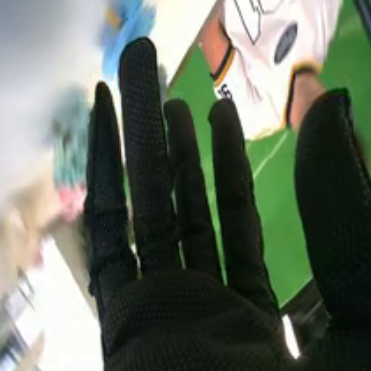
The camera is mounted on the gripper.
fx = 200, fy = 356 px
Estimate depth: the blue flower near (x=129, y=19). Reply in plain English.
Relative to the camera, the blue flower near (x=129, y=19) sits at a depth of 141mm.

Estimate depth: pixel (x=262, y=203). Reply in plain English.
Relative to the camera, pixel (x=262, y=203) sits at a depth of 1258mm.

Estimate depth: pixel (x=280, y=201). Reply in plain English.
Relative to the camera, pixel (x=280, y=201) sits at a depth of 1228mm.

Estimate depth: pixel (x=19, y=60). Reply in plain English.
Relative to the camera, pixel (x=19, y=60) sits at a depth of 107mm.

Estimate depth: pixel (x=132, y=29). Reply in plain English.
Relative to the camera, pixel (x=132, y=29) sits at a depth of 141mm.

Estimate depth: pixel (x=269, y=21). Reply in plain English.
Relative to the camera, pixel (x=269, y=21) sits at a depth of 664mm.

